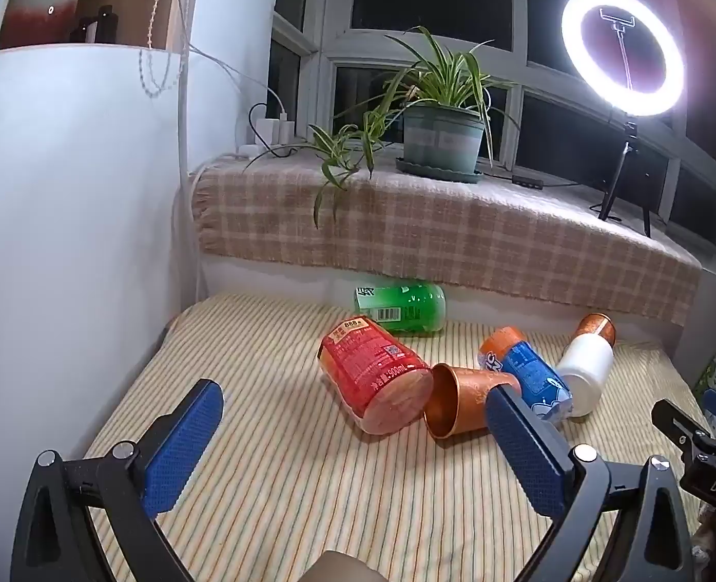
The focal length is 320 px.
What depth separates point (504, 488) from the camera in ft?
0.756

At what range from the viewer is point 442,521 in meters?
0.203

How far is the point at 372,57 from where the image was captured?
839mm

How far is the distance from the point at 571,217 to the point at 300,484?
0.473 meters

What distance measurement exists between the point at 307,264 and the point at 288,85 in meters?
0.747

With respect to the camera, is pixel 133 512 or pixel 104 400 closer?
pixel 133 512

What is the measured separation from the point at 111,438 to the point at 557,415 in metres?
0.455

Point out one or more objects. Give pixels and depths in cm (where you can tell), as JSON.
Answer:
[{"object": "striped tablecloth", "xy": [298, 493], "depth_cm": 21.9}, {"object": "potted plant", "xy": [443, 134], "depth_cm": 42.4}, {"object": "tripod", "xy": [625, 52]}, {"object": "white wall", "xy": [52, 226]}, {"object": "plaid-covered sill", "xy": [452, 237], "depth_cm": 40.8}, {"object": "white cup", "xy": [583, 375], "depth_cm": 27.7}]

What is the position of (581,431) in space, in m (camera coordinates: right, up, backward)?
(0.276, -0.170, -0.287)

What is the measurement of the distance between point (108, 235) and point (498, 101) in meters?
1.172

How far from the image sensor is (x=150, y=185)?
348 mm

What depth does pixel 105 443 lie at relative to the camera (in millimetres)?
211

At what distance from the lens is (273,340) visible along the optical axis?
1.282 feet

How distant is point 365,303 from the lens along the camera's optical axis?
40.1 centimetres

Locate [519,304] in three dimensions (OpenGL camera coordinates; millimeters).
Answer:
(250, -20, -442)

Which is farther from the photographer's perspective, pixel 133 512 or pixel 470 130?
pixel 470 130

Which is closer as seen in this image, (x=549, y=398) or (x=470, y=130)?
(x=549, y=398)

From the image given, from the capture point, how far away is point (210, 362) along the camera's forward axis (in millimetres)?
339
